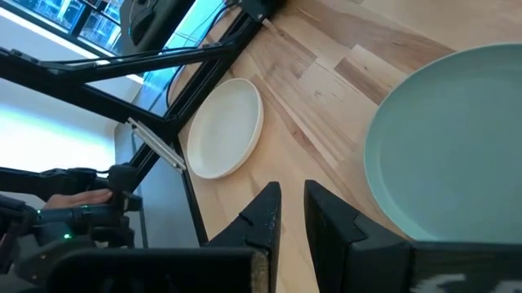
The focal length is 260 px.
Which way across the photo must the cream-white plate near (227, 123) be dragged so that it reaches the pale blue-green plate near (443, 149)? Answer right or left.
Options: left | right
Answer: right
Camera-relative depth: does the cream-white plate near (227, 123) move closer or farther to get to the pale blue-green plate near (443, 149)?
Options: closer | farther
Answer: closer
